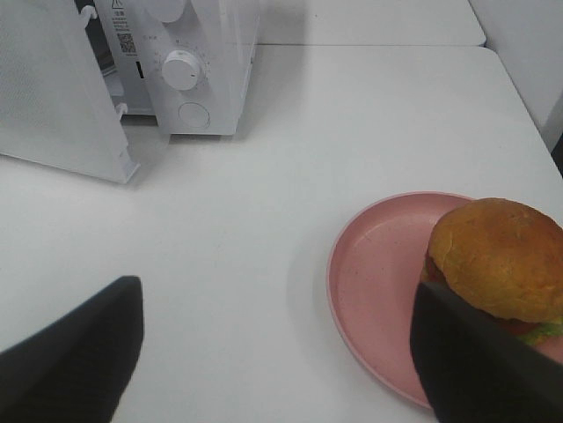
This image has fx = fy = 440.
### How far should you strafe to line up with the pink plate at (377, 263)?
9.2 cm to the right

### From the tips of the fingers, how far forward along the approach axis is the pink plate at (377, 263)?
24.9 cm

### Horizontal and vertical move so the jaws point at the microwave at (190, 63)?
8.4 cm to the left; 3.8 cm up

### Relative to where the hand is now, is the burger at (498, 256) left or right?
right

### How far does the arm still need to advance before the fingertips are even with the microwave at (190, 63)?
36.3 cm

